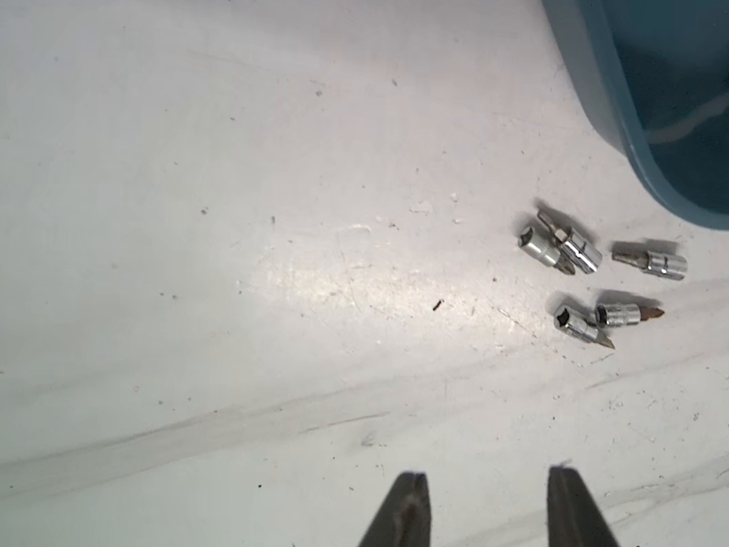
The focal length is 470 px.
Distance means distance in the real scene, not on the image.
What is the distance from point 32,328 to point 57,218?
4.6 centimetres

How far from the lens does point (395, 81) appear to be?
0.563 ft

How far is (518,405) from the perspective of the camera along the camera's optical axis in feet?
0.81

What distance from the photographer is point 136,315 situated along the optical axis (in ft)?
0.69

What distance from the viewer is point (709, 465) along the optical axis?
0.925 feet

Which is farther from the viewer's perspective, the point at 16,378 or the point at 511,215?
the point at 16,378

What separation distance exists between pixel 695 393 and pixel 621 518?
0.10 metres

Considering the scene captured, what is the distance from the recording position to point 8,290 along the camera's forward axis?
20.5 cm

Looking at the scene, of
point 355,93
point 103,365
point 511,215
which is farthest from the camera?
point 103,365

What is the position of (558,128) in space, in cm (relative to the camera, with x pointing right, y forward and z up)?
(8.2, 18.0, 5.7)

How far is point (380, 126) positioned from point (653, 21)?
116 mm

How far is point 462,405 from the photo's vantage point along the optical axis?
0.801 feet

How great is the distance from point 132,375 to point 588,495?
0.643 ft

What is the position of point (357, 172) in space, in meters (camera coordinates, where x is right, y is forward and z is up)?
(-0.001, 0.187, 0.038)

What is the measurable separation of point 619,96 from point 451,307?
0.405 feet

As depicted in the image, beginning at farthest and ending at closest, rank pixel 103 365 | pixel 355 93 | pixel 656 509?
1. pixel 656 509
2. pixel 103 365
3. pixel 355 93

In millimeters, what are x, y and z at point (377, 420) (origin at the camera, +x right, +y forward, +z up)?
(9, 245, -68)

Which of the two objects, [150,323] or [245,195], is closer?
[245,195]

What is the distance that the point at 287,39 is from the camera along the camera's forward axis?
0.17 m

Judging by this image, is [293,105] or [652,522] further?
[652,522]

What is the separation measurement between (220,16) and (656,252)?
0.21 metres

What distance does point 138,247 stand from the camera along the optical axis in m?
0.20

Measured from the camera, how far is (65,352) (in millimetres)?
218
